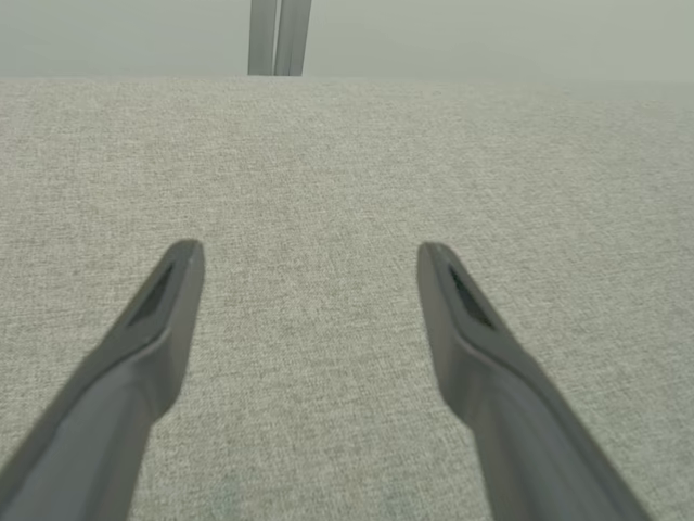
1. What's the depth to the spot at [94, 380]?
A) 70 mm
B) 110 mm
A) 70 mm
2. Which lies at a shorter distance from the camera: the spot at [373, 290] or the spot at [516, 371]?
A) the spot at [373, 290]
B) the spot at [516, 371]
B) the spot at [516, 371]
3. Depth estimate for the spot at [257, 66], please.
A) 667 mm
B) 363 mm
A) 667 mm
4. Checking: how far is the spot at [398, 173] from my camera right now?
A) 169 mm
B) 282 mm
B) 282 mm
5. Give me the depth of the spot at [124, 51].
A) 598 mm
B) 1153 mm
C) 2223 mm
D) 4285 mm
A) 598 mm
